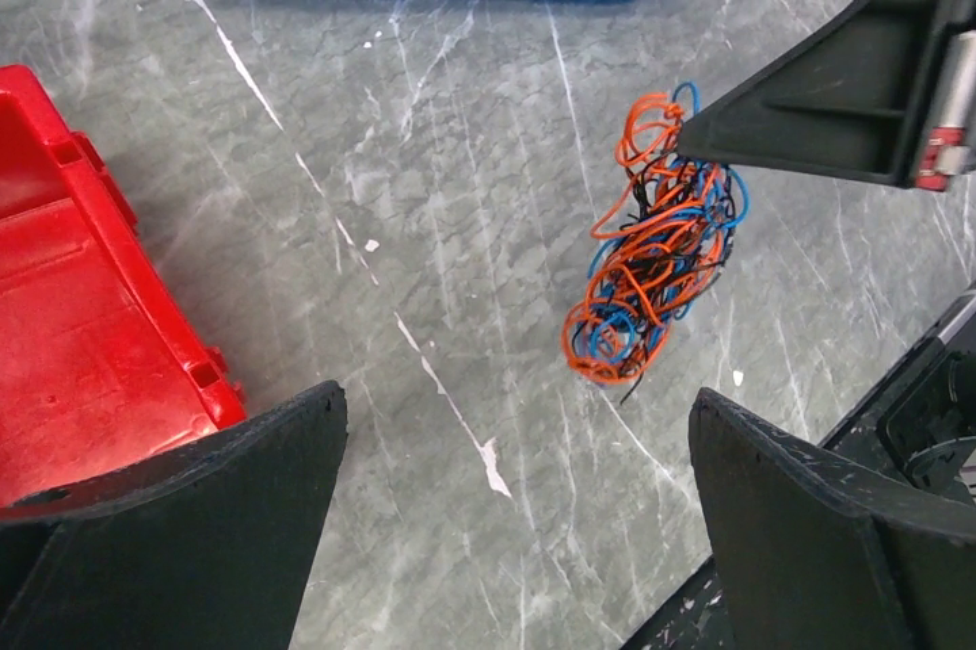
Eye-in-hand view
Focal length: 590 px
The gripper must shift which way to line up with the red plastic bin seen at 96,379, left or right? left
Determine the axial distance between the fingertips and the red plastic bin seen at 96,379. about 5.7 cm
